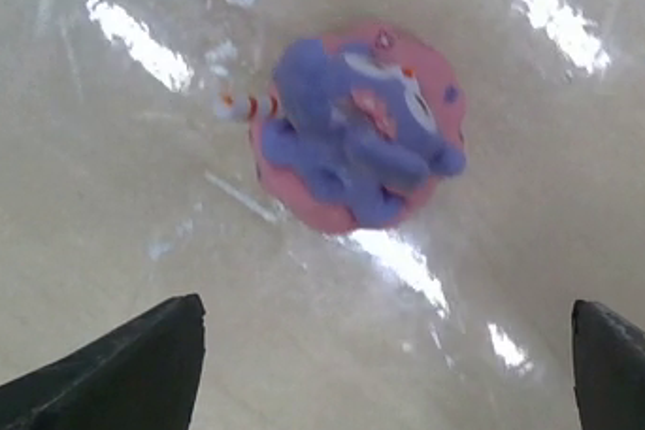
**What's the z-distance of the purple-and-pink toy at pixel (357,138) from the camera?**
Approx. 17.8 cm.

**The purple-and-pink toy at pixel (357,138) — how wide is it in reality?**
Approx. 6.1 cm.

